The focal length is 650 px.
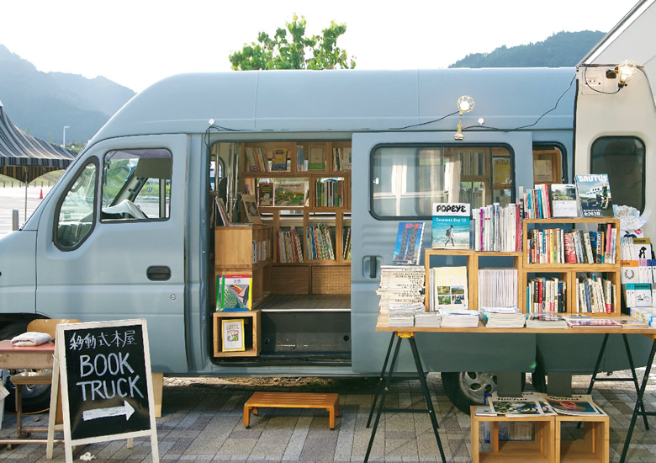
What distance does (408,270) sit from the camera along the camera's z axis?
493 centimetres

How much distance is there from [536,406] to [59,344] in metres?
3.41

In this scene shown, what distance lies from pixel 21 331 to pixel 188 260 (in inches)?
66.1

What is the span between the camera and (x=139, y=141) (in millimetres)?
5609

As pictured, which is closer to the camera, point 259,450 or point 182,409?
point 259,450

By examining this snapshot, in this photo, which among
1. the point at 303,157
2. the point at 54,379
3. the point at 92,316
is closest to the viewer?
the point at 54,379

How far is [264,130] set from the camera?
18.0 feet

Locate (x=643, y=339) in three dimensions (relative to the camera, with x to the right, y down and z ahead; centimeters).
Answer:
(256, 88, 529)

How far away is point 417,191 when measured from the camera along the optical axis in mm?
5449

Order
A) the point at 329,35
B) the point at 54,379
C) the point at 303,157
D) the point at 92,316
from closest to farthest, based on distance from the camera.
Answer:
the point at 54,379 < the point at 92,316 < the point at 303,157 < the point at 329,35

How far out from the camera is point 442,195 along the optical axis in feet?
17.8

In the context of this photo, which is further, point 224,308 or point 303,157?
point 303,157

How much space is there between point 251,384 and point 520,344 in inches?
118

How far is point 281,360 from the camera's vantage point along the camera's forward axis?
5676mm

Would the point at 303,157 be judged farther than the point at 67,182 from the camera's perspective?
Yes

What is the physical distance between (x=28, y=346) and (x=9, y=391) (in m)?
1.17

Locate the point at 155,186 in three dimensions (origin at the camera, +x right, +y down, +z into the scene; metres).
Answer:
(-1.52, -0.40, 5.74)

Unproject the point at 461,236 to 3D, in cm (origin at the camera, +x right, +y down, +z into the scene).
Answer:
(99, 3, 484)

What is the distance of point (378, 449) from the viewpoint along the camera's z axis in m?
4.89

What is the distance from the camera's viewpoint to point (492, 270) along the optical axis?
4.80m

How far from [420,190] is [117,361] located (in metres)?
2.72

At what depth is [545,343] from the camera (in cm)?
523

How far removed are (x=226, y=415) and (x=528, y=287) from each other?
2849mm
